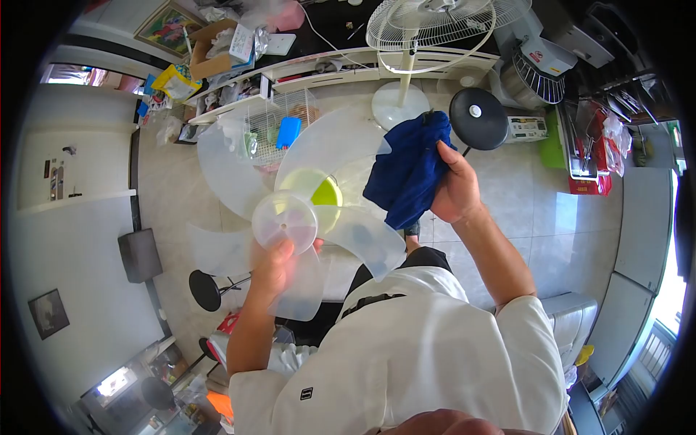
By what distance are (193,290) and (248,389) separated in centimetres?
128.1

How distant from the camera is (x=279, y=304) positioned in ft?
1.139

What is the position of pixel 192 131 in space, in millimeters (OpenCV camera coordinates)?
(-1078, -640, 1128)

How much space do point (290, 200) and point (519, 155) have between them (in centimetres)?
164.2

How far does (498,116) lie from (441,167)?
885mm

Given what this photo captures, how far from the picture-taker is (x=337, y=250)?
5.002 feet

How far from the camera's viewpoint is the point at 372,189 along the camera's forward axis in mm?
368

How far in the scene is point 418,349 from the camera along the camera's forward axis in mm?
228

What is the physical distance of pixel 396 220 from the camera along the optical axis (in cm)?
35.4

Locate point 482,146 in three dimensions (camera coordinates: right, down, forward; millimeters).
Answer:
(573, -348, 808)

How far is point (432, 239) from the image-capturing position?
133.9 centimetres

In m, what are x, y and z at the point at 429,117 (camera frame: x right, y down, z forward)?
(0.110, -0.152, 0.273)

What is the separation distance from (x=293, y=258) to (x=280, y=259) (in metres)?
0.062

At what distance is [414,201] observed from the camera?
0.309 metres

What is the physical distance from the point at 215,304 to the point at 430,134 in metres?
1.459

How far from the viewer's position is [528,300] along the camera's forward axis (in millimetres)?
271

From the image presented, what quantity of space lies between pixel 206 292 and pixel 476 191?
1479 millimetres

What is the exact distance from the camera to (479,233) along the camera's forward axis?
0.309m
